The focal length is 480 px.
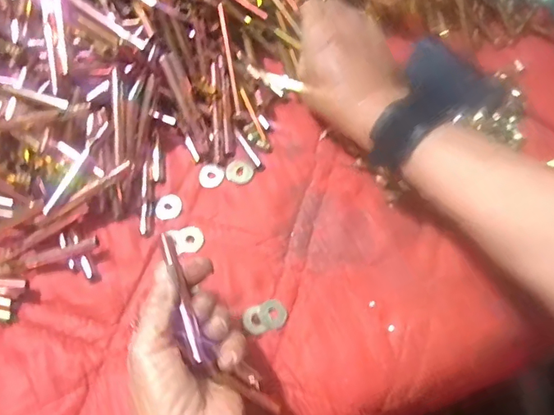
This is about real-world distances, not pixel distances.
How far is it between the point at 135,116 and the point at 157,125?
0.086 feet

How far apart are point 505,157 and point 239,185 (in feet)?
0.684

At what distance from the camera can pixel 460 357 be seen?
0.368m

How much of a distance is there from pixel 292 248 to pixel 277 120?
0.130m

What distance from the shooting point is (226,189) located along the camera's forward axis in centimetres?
42.4

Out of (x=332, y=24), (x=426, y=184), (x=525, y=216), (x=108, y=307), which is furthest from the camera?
(x=332, y=24)

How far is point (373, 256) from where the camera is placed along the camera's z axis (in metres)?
0.393

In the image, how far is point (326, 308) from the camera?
14.74 inches

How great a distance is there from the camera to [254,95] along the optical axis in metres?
0.451

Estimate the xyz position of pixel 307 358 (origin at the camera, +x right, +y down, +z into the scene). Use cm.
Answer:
(2.2, 11.1, 35.8)

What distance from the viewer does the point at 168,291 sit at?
11.78 inches

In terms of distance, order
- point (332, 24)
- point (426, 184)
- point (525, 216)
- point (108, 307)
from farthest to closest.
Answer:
point (332, 24), point (108, 307), point (426, 184), point (525, 216)

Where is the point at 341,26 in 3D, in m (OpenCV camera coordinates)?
(0.055, -0.154, 0.416)

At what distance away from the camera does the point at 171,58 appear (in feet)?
1.392

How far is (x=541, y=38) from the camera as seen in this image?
48.4cm

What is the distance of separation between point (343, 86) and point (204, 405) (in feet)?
0.860

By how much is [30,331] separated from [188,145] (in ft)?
0.658

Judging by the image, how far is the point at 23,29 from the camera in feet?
1.322

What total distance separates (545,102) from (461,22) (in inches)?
4.49

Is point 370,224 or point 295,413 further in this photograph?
point 370,224

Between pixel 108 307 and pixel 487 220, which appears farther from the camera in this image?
pixel 108 307

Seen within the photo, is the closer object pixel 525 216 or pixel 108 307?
pixel 525 216

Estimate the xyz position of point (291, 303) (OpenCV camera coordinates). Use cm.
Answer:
(1.1, 7.5, 38.0)
